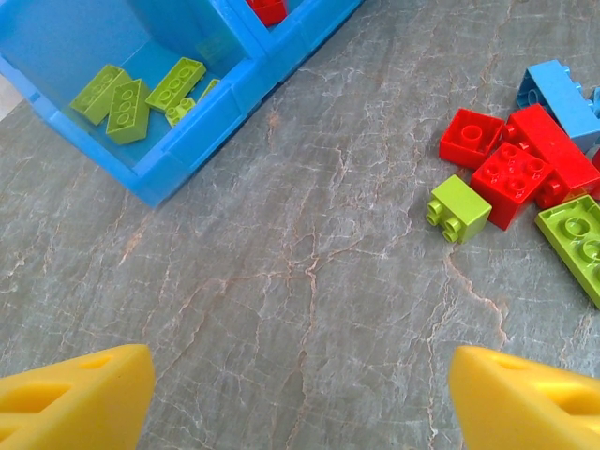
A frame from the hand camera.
Prompt: Direction to move the long green brick at (188, 72) so it's aligned with the gripper (right/left, image frame)?
Response: Right

Prompt: In camera depth, does carrying the yellow-green brick at (457, 208) to the long green brick at (188, 72) take it farther from the lens or closer to the lens?
Response: Farther

Prompt: Horizontally in the photo, is the path from the yellow-green brick at (457, 208) to the long green brick at (188, 72) to the right or to the left?
Response: Left

